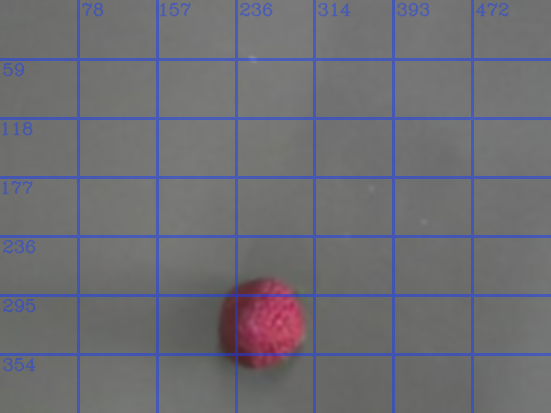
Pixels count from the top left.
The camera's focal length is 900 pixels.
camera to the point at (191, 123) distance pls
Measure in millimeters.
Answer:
355 mm
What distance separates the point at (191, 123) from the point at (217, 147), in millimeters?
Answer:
14 mm
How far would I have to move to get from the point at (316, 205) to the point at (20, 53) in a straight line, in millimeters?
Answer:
135 mm
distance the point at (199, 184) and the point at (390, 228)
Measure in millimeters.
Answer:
76 mm
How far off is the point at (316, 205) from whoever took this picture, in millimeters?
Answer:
344 mm
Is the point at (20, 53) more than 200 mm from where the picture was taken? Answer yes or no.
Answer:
Yes
